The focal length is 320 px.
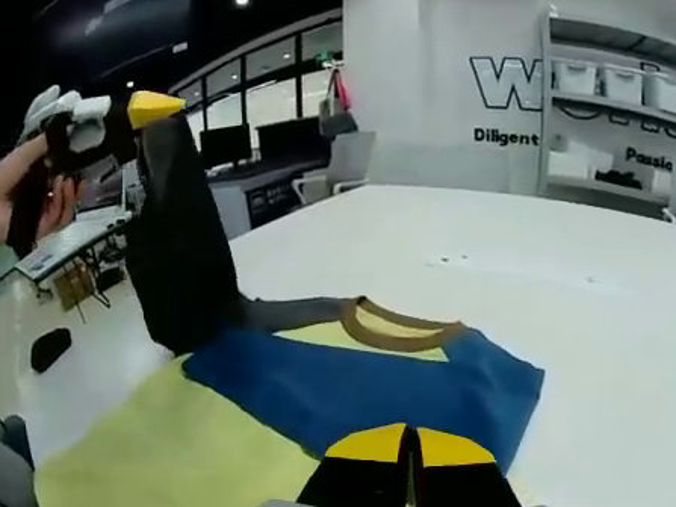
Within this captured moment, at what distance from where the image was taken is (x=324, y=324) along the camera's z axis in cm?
34.4

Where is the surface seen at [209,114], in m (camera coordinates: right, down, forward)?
(-2.121, -2.192, 4.450)

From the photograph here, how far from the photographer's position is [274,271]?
20.12 inches

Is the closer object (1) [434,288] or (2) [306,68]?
(1) [434,288]

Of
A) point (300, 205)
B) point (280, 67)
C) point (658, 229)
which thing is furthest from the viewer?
point (280, 67)

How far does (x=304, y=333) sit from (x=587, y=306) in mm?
341

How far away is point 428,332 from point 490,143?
2.46 m

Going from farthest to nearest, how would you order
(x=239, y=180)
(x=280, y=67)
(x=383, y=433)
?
(x=280, y=67) → (x=239, y=180) → (x=383, y=433)

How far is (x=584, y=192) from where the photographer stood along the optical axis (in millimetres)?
1753

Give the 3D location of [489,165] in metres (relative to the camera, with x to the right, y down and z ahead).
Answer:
(0.516, -0.321, 1.004)

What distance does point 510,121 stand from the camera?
6.967ft

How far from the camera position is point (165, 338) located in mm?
306

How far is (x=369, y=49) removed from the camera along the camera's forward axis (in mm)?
2289

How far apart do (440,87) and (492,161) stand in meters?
1.71

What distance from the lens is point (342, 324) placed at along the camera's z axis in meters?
0.34

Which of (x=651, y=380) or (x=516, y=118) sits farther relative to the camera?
(x=516, y=118)

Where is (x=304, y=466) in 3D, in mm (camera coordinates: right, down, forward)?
(-30, 142, 182)

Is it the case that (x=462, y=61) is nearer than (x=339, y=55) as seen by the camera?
Yes

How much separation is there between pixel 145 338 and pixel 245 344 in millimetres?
173

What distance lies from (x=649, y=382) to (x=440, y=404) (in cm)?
20.8

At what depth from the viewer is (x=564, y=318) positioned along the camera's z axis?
0.947 feet

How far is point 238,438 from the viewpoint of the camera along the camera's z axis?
0.688ft

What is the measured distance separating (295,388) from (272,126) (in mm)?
3762
